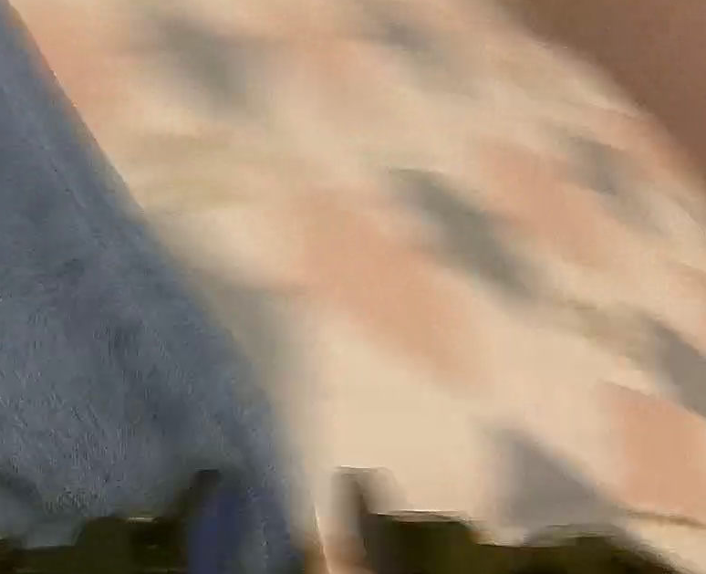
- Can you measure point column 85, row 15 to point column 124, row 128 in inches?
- They're about 5.2 inches apart.
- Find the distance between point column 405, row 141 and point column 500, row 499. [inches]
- Roughly 12.3 inches in a straight line.
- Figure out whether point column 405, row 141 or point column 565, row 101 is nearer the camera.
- Point column 405, row 141 is in front.
